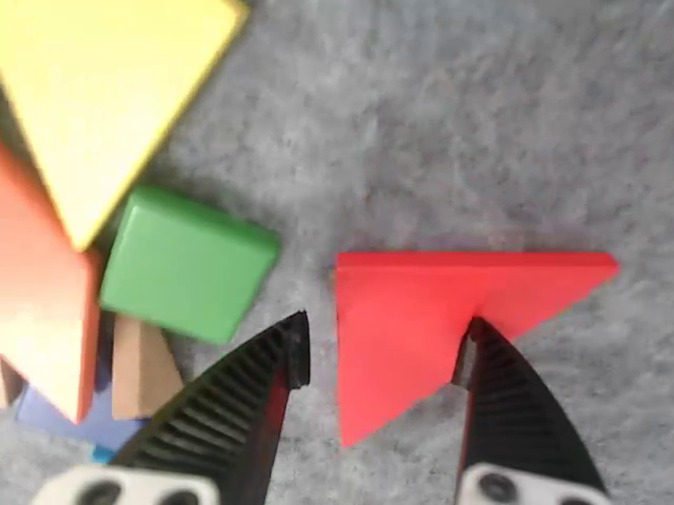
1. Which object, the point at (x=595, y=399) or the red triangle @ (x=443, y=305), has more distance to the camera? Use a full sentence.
Looking at the point at (x=595, y=399) and the red triangle @ (x=443, y=305), the one further back is the point at (x=595, y=399).
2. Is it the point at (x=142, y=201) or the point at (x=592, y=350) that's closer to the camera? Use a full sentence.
Weighing the point at (x=142, y=201) against the point at (x=592, y=350) for camera distance, the nearer is the point at (x=142, y=201).
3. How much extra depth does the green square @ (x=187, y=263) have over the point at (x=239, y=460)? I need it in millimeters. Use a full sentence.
Seen from the camera, the green square @ (x=187, y=263) lies further off than the point at (x=239, y=460) by about 33 millimetres.
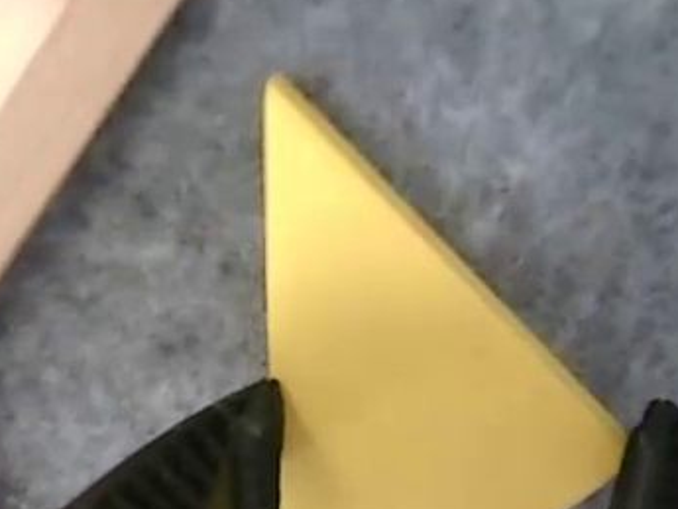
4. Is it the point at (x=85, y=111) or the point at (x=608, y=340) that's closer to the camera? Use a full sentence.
Weighing the point at (x=85, y=111) against the point at (x=608, y=340) for camera distance, the nearer is the point at (x=85, y=111).
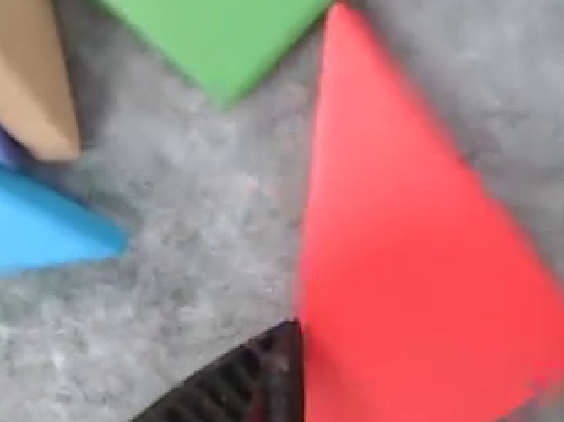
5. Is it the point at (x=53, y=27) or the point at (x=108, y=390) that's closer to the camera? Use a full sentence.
Weighing the point at (x=53, y=27) against the point at (x=108, y=390) for camera distance, the nearer is the point at (x=53, y=27).
